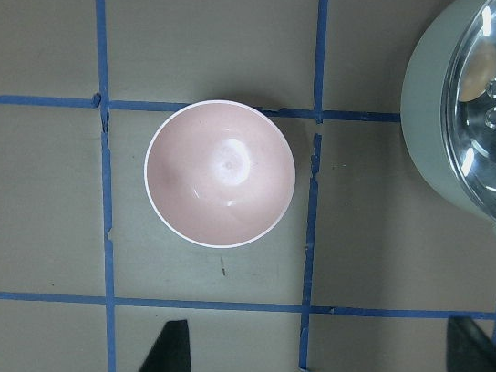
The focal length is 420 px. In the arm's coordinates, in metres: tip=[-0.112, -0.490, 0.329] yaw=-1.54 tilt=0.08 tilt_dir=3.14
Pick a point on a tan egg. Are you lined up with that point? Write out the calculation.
Tan egg: pixel (481, 67)
Going straight down, the gripper lands at: (295, 188)
Error right in the image: about 0.175 m
Error up in the image: about 0.116 m
Image right, in the arm's axes = (cos(yaw), sin(yaw)) = (cos(-1.54), sin(-1.54)) = (0.031, -1.000)
Image up, in the arm's axes = (-sin(yaw), cos(yaw)) = (1.000, 0.031)
Move = error right * image right + error up * image up = 0.175 * (0.031, -1.000) + 0.116 * (1.000, 0.031) = (0.121, -0.171) m
New position = tip + move = (-0.112, -0.490) + (0.121, -0.171) = (0.009, -0.661) m
Length of the move = sqrt(0.121^2 + (-0.171)^2) = 0.209 m
Lined up (within 0.02 m)? 0.209 >= 0.02, so no
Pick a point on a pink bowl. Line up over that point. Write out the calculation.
Pink bowl: pixel (220, 174)
Going straight down, the gripper lands at: (295, 188)
Error right in the image: about -0.083 m
Error up in the image: about 0.005 m
Image right, in the arm's axes = (cos(yaw), sin(yaw)) = (cos(-1.54), sin(-1.54)) = (0.031, -1.000)
Image up, in the arm's axes = (-sin(yaw), cos(yaw)) = (1.000, 0.031)
Move = error right * image right + error up * image up = -0.083 * (0.031, -1.000) + 0.005 * (1.000, 0.031) = (0.002, 0.083) m
New position = tip + move = (-0.112, -0.490) + (0.002, 0.083) = (-0.110, -0.407) m
Length of the move = sqrt(0.002^2 + 0.083^2) = 0.083 m
Already lined up (within 0.02 m)? 0.083 >= 0.02, so no
